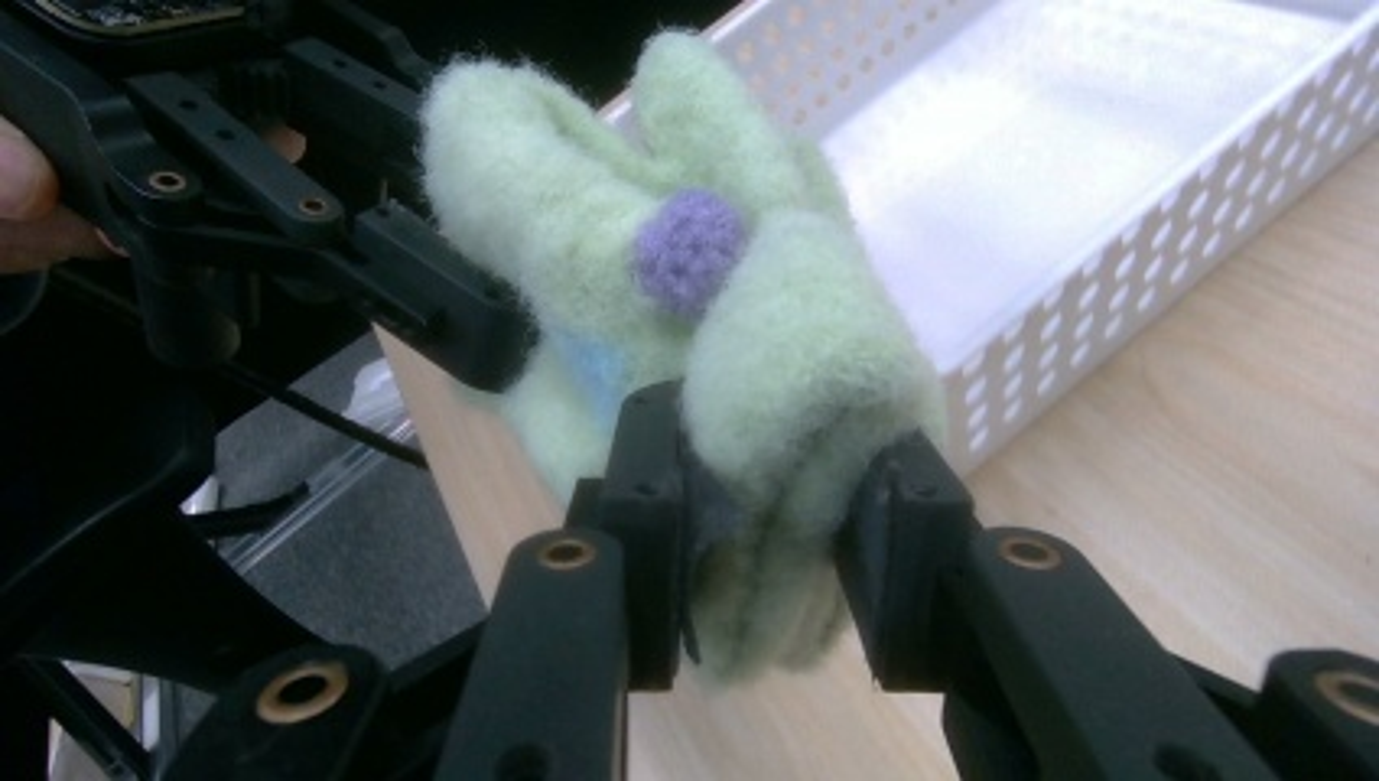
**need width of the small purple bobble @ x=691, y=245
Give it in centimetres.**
Somewhere near 1.2 centimetres.

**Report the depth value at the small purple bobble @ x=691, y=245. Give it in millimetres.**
Approximately 87 millimetres.

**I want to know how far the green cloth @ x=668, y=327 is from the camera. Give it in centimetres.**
The depth is 9.3 centimetres.

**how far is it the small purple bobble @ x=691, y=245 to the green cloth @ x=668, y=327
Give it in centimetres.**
Best guess: 1.2 centimetres.

